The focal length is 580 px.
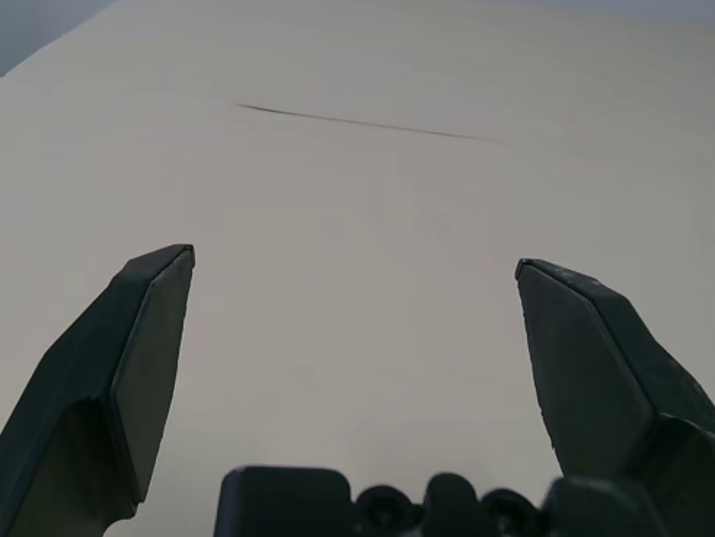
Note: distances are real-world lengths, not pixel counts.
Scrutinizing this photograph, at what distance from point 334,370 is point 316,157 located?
7.35 inches

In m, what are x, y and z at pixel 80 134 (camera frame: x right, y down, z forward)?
(-0.184, -0.089, 0.367)

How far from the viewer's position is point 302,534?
59 millimetres

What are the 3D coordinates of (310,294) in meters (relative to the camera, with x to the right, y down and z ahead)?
(-0.022, 0.012, 0.266)

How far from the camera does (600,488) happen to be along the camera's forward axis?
67 millimetres

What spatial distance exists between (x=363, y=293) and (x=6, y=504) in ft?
0.710

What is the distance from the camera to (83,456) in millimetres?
76

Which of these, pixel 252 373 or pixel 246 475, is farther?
pixel 252 373

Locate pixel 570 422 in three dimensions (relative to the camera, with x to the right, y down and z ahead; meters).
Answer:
(0.036, 0.026, 0.100)

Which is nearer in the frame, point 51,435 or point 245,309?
point 51,435

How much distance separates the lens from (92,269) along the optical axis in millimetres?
258

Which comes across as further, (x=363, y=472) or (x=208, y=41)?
(x=208, y=41)

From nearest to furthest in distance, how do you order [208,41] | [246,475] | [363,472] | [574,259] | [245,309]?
[246,475]
[363,472]
[245,309]
[574,259]
[208,41]

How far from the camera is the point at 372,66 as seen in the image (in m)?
0.540

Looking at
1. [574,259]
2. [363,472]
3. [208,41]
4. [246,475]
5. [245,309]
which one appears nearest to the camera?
[246,475]

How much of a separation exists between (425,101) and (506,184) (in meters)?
0.140

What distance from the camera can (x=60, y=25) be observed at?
3.957 ft

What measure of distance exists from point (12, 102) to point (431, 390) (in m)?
0.366

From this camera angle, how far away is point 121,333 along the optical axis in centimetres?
8.4

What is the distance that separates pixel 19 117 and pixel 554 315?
397mm

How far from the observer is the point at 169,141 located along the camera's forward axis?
0.372 meters

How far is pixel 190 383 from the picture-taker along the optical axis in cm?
21.5

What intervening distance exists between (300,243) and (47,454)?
0.234 m
